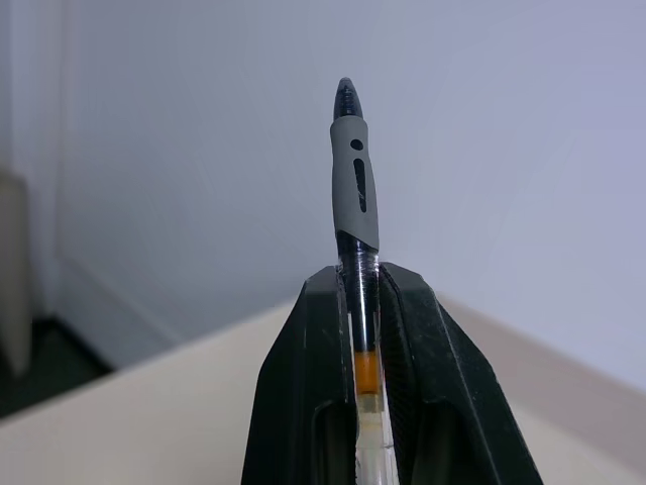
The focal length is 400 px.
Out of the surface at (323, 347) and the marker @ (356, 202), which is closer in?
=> the surface at (323, 347)
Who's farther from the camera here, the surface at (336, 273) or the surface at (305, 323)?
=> the surface at (336, 273)
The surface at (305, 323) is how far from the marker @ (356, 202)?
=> 4.3 centimetres
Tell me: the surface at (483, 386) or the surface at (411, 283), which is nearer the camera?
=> the surface at (483, 386)
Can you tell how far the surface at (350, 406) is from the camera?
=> 5.9 centimetres
